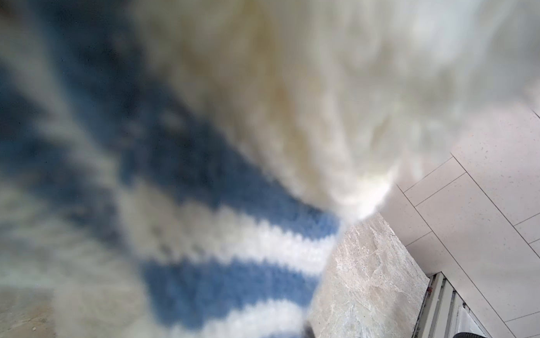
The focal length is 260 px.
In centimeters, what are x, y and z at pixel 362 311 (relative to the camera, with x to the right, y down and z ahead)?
(13.3, 19.3, 34.9)

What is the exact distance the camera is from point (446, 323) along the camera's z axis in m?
0.430

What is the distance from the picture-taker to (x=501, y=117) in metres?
0.443

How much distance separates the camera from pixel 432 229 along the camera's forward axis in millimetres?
541

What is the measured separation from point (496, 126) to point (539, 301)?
33.0 centimetres

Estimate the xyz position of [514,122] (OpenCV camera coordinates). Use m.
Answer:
(0.442, -0.077, 0.433)

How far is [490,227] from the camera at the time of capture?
473mm

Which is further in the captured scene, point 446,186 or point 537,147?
point 446,186

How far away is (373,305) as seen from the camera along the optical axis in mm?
369

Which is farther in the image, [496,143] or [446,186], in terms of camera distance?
[446,186]

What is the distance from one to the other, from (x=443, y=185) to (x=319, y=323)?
1.322 feet

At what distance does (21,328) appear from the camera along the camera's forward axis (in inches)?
7.29

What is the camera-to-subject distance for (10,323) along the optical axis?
184 mm

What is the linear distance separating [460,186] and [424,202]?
0.250 ft

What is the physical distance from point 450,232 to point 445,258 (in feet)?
0.198

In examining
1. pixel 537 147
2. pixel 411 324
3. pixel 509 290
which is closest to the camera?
pixel 411 324

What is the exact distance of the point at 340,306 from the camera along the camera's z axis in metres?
0.336
